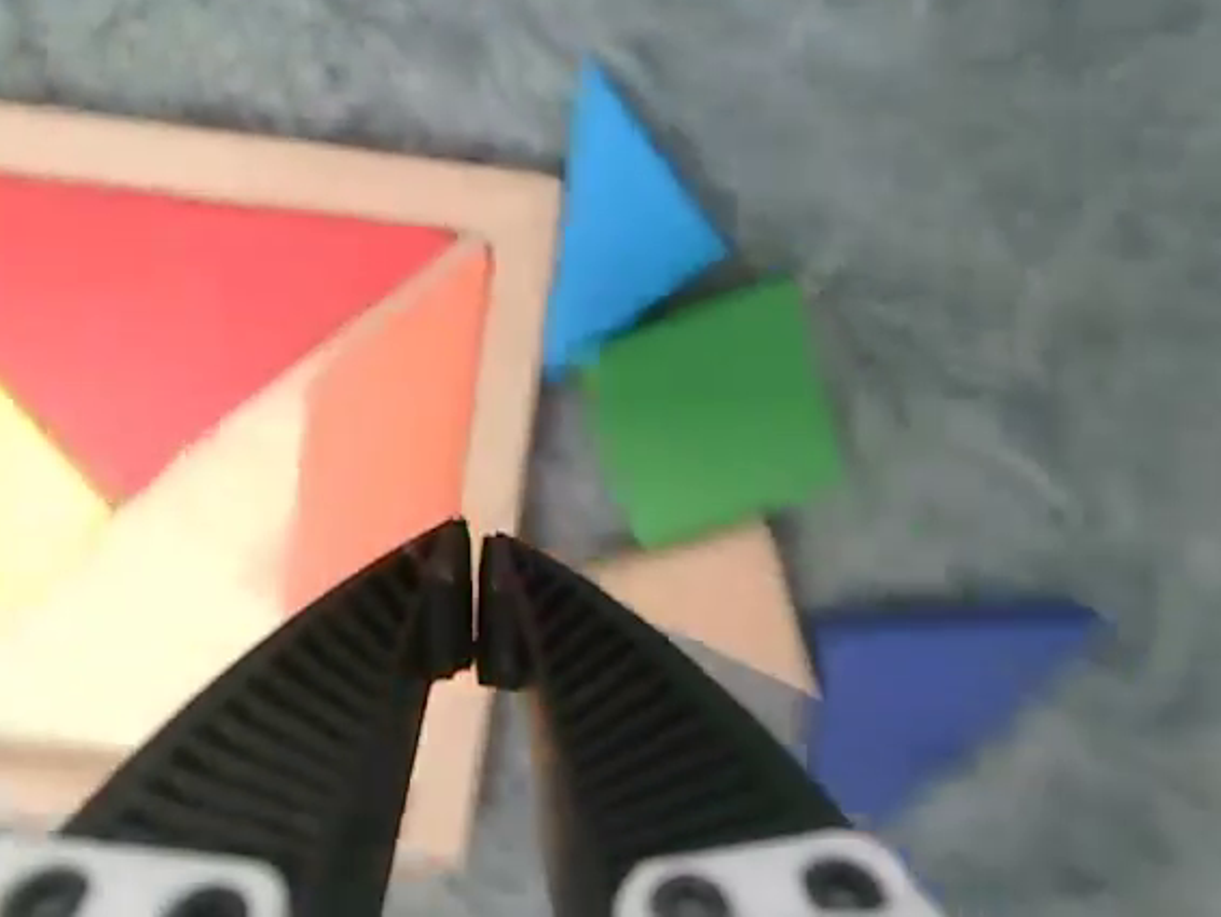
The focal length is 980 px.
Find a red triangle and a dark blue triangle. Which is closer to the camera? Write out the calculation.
Red triangle: at (141, 311), depth: about 15.1 cm
Dark blue triangle: at (933, 682), depth: about 17.2 cm
Depths: 15.1 < 17.2
Answer: red triangle
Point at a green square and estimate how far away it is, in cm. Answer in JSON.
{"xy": [712, 411], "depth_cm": 15.7}
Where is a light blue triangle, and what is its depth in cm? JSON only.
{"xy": [624, 227], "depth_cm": 15.0}
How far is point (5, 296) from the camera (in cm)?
15.1
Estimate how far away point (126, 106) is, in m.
0.153
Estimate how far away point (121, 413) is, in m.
0.155
